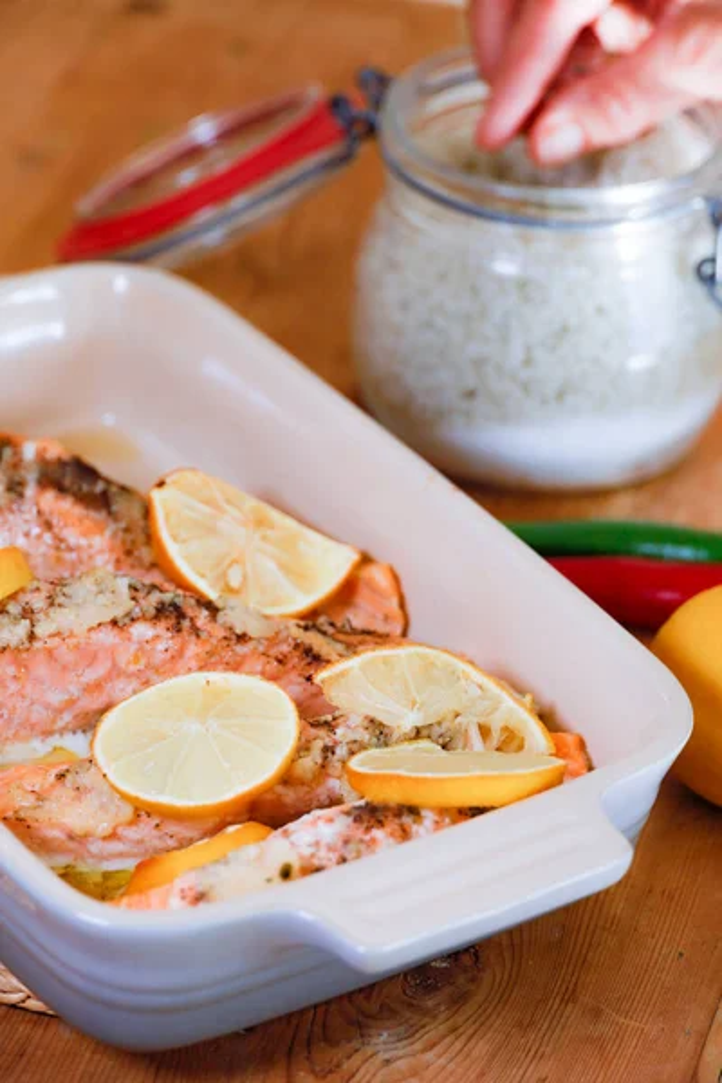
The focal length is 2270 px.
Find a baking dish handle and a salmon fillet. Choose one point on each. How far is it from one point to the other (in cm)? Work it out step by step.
Baking dish handle: pixel (468, 885), depth: about 46.9 cm
Salmon fillet: pixel (302, 852), depth: about 49.0 cm
Difference in the image plane: about 3.5 cm
Depth difference = 49.0 - 46.9 = 2.1 cm
Distance = sqrt(difference in the image plane^2 + depth difference^2) = sqrt(3.5^2 + 2.1^2) = 4.1 cm
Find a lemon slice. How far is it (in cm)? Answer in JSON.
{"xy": [435, 699], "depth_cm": 55.1}
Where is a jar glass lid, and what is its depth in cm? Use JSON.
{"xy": [221, 177], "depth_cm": 75.8}
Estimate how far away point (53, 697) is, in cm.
56.0
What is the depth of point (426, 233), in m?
0.673
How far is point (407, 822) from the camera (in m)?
0.499
